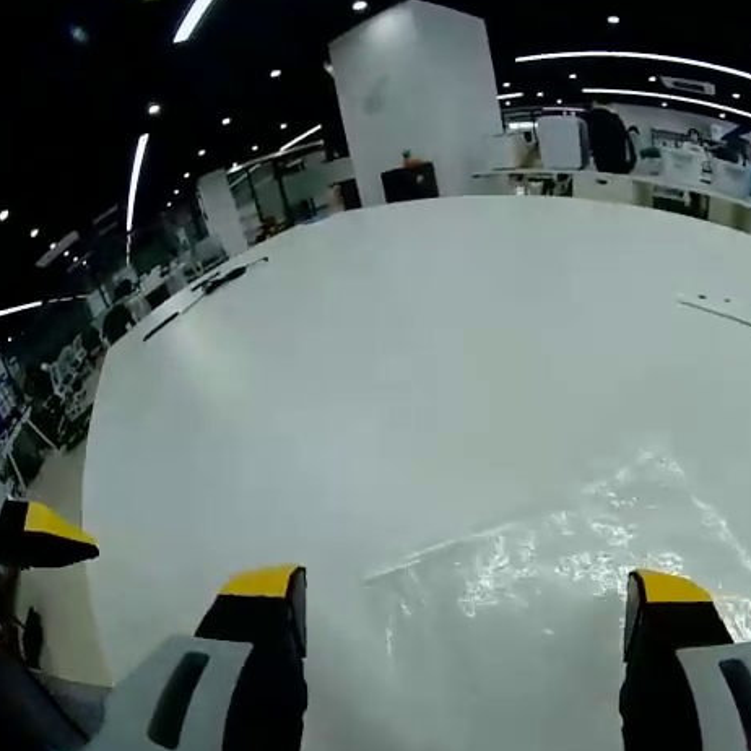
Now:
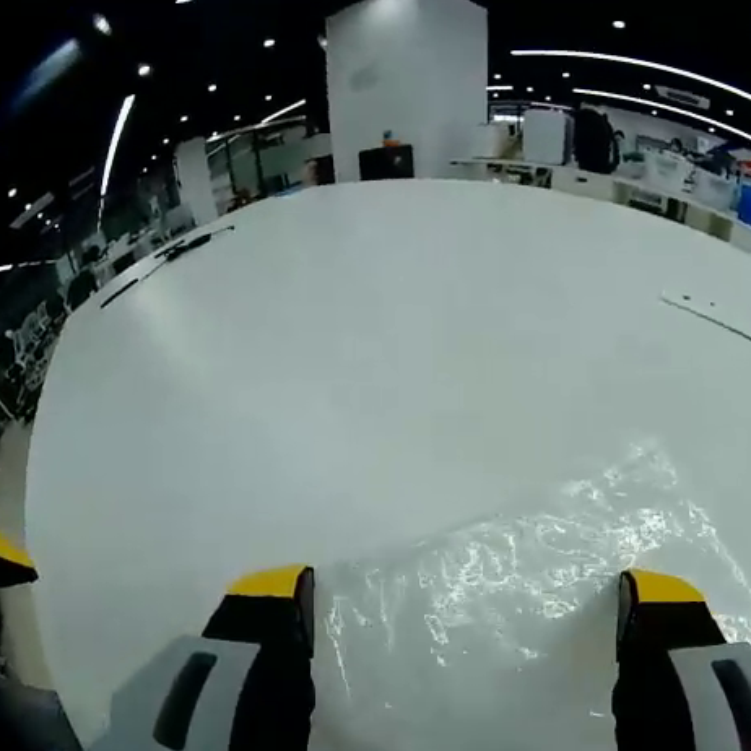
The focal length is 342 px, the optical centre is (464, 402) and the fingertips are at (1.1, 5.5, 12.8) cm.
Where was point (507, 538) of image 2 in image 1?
[523, 541]
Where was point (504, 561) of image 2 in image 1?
[521, 563]
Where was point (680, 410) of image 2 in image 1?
[691, 411]
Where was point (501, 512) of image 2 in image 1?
[517, 516]
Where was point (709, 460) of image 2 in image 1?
[719, 457]
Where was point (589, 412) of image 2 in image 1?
[603, 419]
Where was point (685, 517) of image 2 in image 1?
[693, 513]
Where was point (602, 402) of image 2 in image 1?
[616, 409]
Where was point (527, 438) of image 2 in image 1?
[545, 448]
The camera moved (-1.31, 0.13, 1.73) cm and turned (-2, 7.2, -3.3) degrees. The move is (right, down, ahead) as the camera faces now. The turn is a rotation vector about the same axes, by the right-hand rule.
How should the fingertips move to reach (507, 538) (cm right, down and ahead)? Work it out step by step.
Match in image 1: (523, 541)
Lens distortion: small
Without the rotation = (523, 541) rotated by (2, -7.2, 3.3) degrees = (471, 528)
Parallax in x = 471 - 507 = -36 px
Pixels from centre = 471 - 464 = 7 px
Depth = (focal length × move right - pixels from centre × move ahead) / parallax = (342 × (-1.31) - 7 × 1.73) / (-36) = (-448.02 - 12.11) / (-36) = -460.13 / (-36) = 12.8 cm
Right of the camera ≈ 1.7 cm
Down from the camera ≈ 5.4 cm
From the fingertips = (right, down, depth) - fingertips = (1.7, 5.4, 12.8) - (1.1, 5.5, 12.8) = (0.6, -0.1, 0.0) cm
Would the fingertips close on that exact spot? yes
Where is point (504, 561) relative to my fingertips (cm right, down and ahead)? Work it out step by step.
Match in image 1: (521, 563)
Lens distortion: large, but it mostly cancels out here
Without the rotation = (521, 563) rotated by (2, -7.2, 3.3) degrees = (468, 549)
Parallax in x = 468 - 504 = -36 px
Pixels from centre = 468 - 464 = 4 px
Depth = (focal length × move right - pixels from centre × move ahead) / parallax = (342 × (-1.31) - 4 × 1.73) / (-36) = (-448.02 - 6.92) / (-36) = -454.94 / (-36) = 12.6 cm
Right of the camera ≈ 1.6 cm
Down from the camera ≈ 6.4 cm
From the fingertips = (right, down, depth) - fingertips = (1.6, 6.4, 12.6) - (1.1, 5.5, 12.8) = (0.5, 0.9, -0.2) cm
Would the fingertips close on that exact spot? yes
